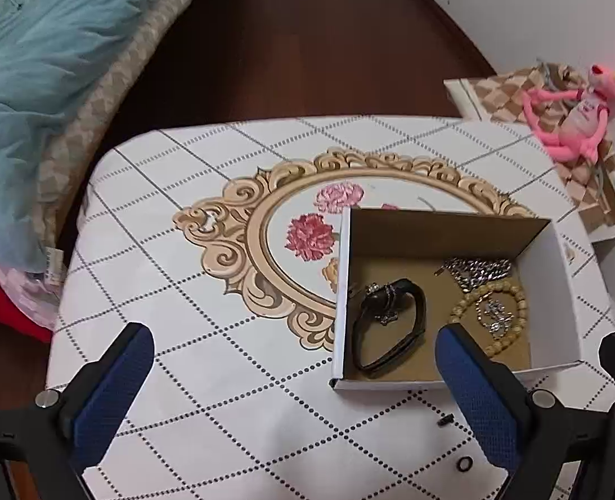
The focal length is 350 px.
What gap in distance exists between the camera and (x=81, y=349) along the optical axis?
0.863 ft

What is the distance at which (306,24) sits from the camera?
4.516 ft

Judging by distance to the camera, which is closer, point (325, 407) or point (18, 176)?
point (325, 407)

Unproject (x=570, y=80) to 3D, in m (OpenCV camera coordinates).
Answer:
(0.697, -0.419, 0.623)

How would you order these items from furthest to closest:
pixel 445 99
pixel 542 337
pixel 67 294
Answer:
pixel 445 99 → pixel 67 294 → pixel 542 337

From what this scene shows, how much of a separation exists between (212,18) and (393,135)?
1662 millimetres

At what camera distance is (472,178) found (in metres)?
0.341

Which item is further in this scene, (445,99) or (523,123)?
(445,99)

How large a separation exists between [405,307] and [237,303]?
0.141 metres

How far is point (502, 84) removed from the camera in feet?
2.391

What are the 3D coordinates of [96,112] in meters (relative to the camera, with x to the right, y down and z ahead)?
(-0.356, -0.226, 0.471)

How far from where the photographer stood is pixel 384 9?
1.462m

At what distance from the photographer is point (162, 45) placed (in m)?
1.356

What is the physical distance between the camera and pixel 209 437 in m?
0.232

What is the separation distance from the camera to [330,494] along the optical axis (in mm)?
210

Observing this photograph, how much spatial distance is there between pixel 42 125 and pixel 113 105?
7.66 inches

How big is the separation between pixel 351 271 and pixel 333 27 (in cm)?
147.8

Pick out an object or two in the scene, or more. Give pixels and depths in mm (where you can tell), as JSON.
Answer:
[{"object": "silver chain", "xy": [481, 272]}, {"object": "small black ring", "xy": [465, 463]}, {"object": "blue duvet", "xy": [9, 96], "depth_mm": 281}, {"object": "black bracelet", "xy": [389, 321]}, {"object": "tan bead bracelet", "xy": [515, 293]}, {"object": "open cardboard box", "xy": [566, 293], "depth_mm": 207}]
